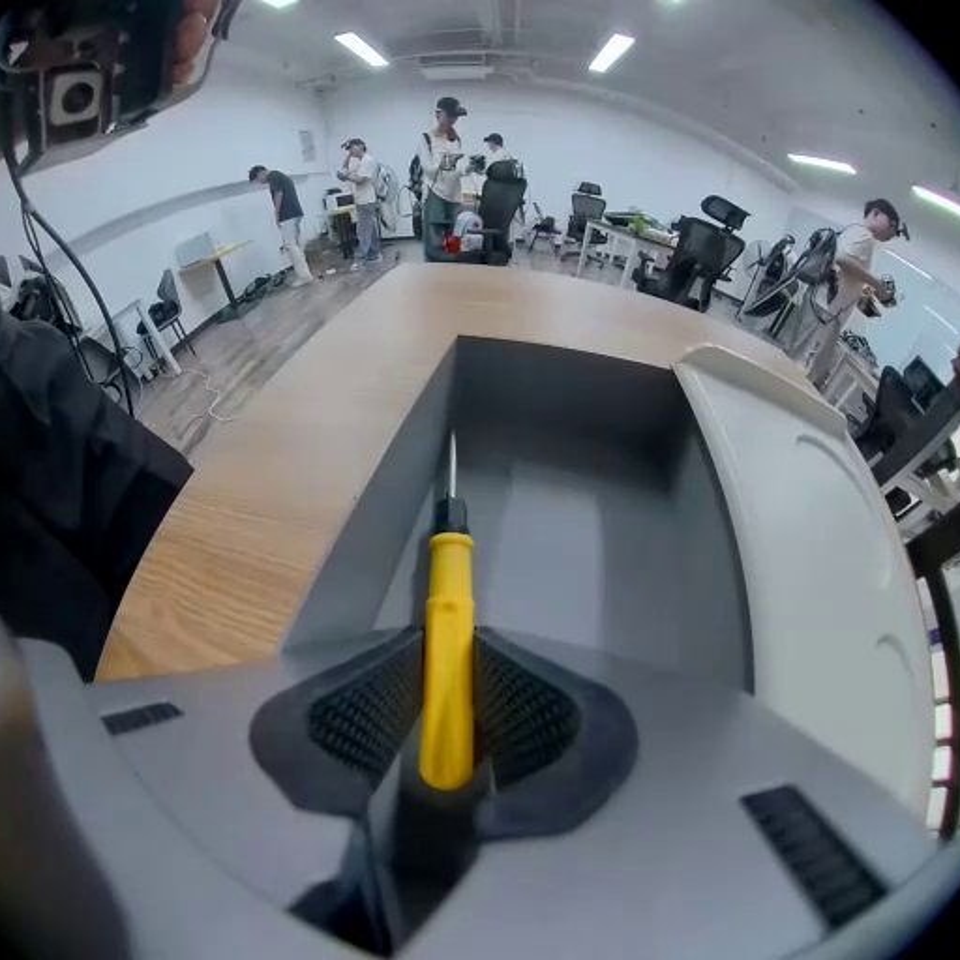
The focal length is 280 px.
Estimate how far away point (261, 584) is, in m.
0.130
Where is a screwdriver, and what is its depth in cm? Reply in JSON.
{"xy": [449, 724], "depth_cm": 8.6}
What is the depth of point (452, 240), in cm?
170.3
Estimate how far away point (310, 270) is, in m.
3.064
